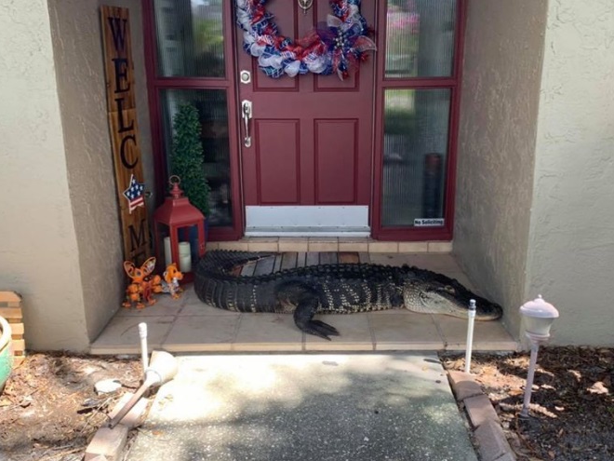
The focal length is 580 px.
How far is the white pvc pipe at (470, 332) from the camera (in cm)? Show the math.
Opposite edges: (473, 299), (467, 373)
Actual span ≈ 39.7 cm
Apparent span = √((473 - 467)² + (373 - 299)²) = 74 px
Distance from the camera = focal length × actual span / apparent span = 580 × 39.7 / 74 = 311.2 cm
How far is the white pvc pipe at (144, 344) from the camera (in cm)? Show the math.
Opposite edges: (140, 322), (145, 373)
Actual span ≈ 25.9 cm
Apparent span = √((145 - 140)² + (373 - 322)²) = 51 px
Distance from the camera = focal length × actual span / apparent span = 580 × 25.9 / 51 = 294.5 cm
